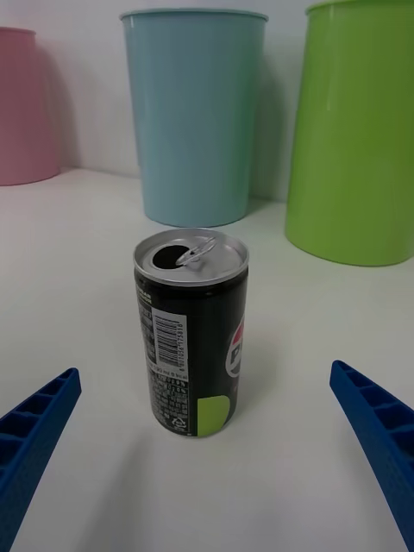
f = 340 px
Hey, how wide's the can at [191, 332] in cm?
5

Report the longest visible dimension of the can at [191, 332]. (in cm)
11

